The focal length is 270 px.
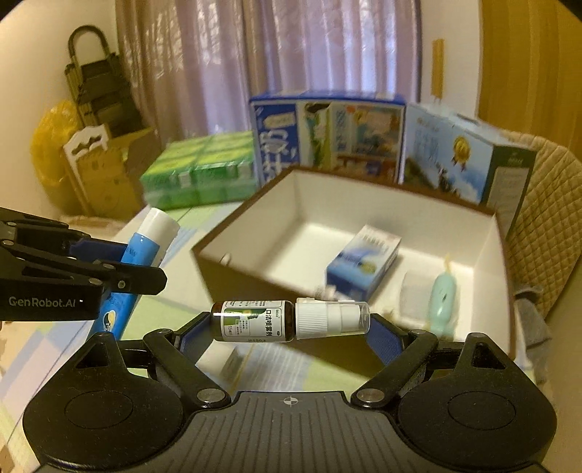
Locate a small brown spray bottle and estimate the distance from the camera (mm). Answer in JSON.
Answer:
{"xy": [276, 320], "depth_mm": 127}

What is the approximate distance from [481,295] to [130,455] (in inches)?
15.68

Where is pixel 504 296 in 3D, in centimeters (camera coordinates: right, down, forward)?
(22.6, 4.7, 21.9)

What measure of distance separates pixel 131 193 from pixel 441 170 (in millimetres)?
1179

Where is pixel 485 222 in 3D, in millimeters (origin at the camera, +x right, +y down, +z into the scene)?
(287, -43, 324)

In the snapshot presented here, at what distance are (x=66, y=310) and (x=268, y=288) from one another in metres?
0.183

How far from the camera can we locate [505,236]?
0.400 meters

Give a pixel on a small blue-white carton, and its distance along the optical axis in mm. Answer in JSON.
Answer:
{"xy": [360, 262], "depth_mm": 363}

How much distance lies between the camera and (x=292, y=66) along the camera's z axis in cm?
117.8

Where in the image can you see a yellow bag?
[55,153]

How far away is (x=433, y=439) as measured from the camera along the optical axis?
0.128 feet

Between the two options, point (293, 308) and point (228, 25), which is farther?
point (228, 25)

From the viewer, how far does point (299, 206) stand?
492mm

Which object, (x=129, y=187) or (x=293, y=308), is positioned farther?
(x=129, y=187)

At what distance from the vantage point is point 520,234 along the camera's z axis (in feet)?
1.623

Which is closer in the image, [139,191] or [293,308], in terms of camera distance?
[293,308]

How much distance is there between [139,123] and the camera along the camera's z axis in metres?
1.636

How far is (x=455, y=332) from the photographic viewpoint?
0.302 metres

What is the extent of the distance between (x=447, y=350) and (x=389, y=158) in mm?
425

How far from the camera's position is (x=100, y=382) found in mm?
52
